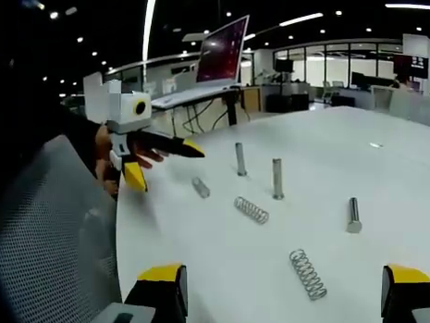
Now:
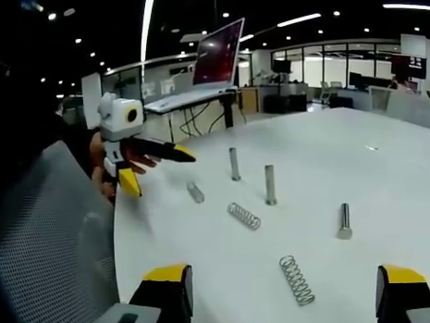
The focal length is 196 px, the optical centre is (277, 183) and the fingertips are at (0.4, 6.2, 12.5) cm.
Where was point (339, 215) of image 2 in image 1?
[347, 209]
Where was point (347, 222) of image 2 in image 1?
[356, 216]
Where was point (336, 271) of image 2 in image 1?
[345, 265]
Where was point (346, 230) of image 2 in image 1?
[356, 224]
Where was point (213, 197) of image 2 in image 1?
[218, 192]
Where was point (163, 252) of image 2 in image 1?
[167, 247]
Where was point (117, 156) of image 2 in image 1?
[124, 150]
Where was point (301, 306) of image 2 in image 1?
[312, 301]
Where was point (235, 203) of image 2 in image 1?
[242, 197]
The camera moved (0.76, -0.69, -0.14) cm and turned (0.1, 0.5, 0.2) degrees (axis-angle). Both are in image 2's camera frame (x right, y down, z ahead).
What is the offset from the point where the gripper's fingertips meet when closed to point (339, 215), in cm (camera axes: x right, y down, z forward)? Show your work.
Match in image 1: (347, 209)
Lens distortion: small
Without the rotation = (347, 209) rotated by (-0.1, -0.5, -0.2) degrees = (345, 209)
Parallax in x = 345 - 339 = 6 px, too small to triangulate
Depth ~ 25.3 cm
Right of the camera ~ 8.3 cm
Down from the camera ~ 4.3 cm
Offset = (right, down, depth) - fingertips = (8.3, 4.3, 25.3) - (0.4, 6.2, 12.5) = (7.9, -1.9, 12.8) cm
Is that point where the fingertips would close? no
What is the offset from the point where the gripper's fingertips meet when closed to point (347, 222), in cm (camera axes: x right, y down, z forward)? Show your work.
Match in image 1: (356, 216)
Lens distortion: small
Without the rotation = (356, 216) rotated by (-0.1, -0.5, -0.2) degrees = (354, 216)
Parallax in x = 354 - 347 = 7 px, too small to triangulate
Depth ~ 22.2 cm
Right of the camera ~ 8.3 cm
Down from the camera ~ 4.7 cm
Offset = (right, down, depth) - fingertips = (8.3, 4.7, 22.2) - (0.4, 6.2, 12.5) = (7.9, -1.5, 9.7) cm
Is that point where the fingertips would close? no
